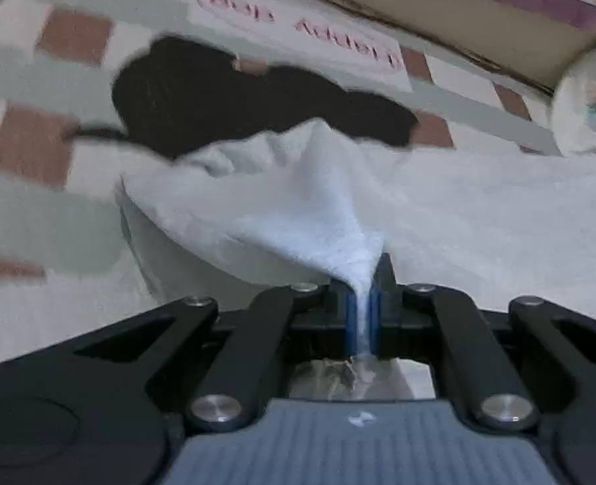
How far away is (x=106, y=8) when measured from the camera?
446mm

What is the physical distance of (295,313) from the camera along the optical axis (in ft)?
0.341

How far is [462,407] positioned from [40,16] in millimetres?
498

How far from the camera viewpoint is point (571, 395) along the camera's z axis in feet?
0.213

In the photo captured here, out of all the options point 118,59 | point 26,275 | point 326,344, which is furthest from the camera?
point 118,59

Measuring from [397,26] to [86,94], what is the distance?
0.472 meters

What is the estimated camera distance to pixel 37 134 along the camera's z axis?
0.358 meters

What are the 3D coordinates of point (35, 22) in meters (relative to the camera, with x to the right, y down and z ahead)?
(-0.262, -0.197, 0.400)

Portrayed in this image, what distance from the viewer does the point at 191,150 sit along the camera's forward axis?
0.418 m

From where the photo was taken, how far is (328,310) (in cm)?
10.9

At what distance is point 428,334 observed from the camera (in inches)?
3.90

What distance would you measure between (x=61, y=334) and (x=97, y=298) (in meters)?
0.038

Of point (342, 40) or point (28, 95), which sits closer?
point (28, 95)

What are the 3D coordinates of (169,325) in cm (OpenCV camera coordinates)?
(-2.5, 1.7, 9.4)

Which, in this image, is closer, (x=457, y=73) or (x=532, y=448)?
(x=532, y=448)

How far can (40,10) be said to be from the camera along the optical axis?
16.02 inches

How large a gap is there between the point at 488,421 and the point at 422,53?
0.686m

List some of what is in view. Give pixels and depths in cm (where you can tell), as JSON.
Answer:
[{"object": "checked mat", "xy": [43, 38], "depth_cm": 39.7}, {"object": "pale blue-white garment", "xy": [418, 216]}, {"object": "dark garment", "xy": [247, 98], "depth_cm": 47.3}]
